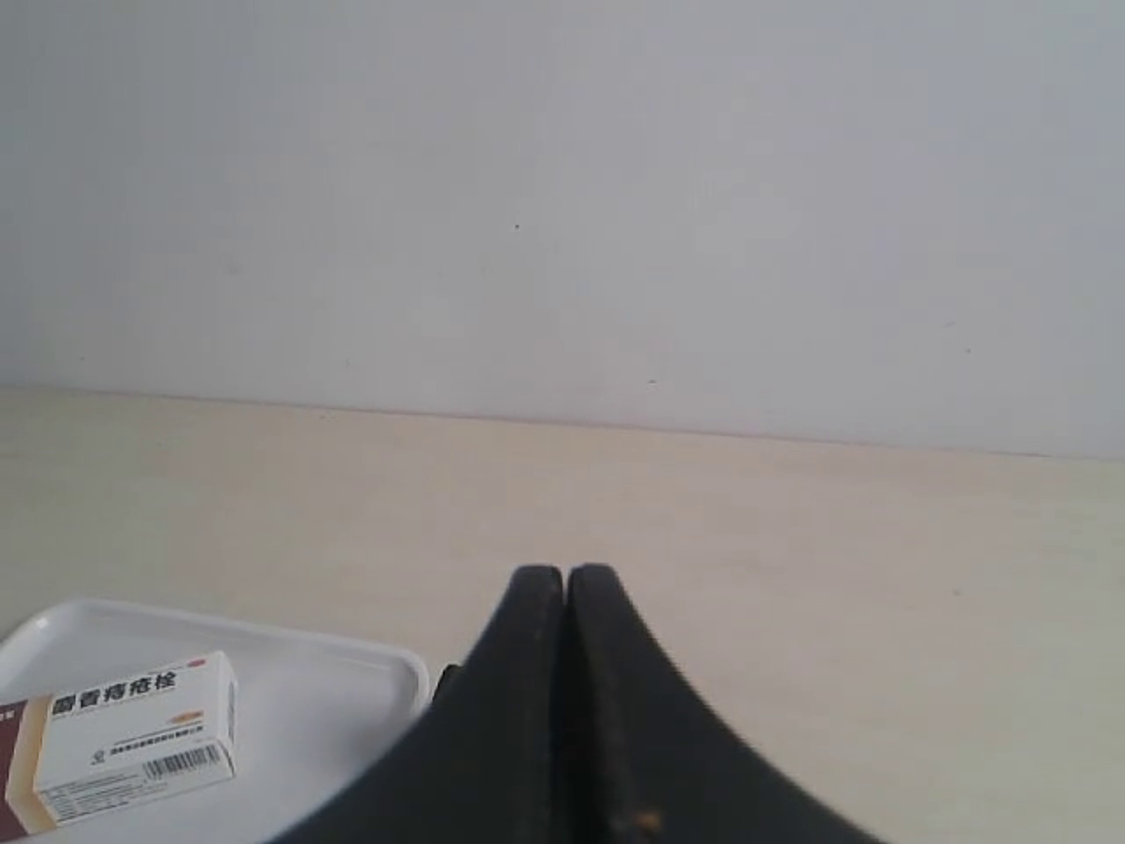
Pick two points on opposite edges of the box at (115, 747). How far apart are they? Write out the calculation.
Real size ≈ 6.2 cm
Endpoints: (99, 684), (130, 804)
Apparent size = √((130 − 99)² + (804 − 684)²) = 124 px
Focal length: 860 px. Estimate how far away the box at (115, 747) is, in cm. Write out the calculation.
Distance = focal length × real size / apparent size = 860 × 6.2 / 124 = 43.0 cm
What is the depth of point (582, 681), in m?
0.090
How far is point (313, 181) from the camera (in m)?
0.608
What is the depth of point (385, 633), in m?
0.503
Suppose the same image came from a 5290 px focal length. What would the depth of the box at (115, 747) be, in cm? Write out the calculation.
Distance = focal length × real size / apparent size = 5290 × 6.2 / 124 = 264.5 cm
